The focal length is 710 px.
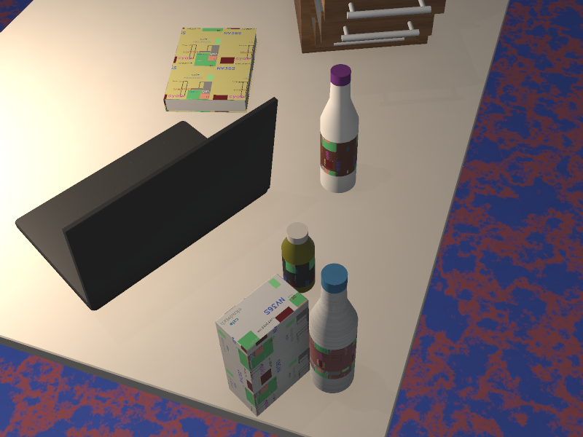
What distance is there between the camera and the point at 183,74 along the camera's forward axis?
1.361 meters

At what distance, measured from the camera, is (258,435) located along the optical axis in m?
1.883

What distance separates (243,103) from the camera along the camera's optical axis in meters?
1.315

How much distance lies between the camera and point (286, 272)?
1.037 meters

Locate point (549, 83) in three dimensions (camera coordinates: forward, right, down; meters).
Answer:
(2.766, 1.000, -0.523)

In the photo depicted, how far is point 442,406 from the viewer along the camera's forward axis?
1919 millimetres

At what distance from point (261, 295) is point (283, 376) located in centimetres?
13.5

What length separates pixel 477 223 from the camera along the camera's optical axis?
7.629ft

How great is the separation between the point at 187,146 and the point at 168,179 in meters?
0.317

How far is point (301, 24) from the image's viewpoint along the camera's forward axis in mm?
1388

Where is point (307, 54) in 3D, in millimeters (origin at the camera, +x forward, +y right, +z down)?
(1437, 33, -329)

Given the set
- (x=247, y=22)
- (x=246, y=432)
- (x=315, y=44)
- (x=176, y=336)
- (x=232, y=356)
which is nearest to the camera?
(x=232, y=356)

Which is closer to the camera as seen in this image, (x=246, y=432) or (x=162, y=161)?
(x=162, y=161)

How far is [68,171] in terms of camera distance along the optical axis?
124.5 cm

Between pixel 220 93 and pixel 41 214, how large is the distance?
38.8 centimetres

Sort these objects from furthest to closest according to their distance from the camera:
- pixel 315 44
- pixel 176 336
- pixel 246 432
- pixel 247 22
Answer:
pixel 246 432 → pixel 247 22 → pixel 315 44 → pixel 176 336

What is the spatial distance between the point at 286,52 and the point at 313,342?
2.454ft

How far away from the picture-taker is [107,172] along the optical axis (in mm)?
1224

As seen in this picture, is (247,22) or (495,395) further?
(495,395)

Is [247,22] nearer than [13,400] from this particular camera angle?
Yes

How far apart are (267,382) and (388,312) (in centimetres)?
23.2

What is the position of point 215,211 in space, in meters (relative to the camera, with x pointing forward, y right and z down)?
(1.110, -0.118, -0.011)

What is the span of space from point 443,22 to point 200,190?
2.442ft
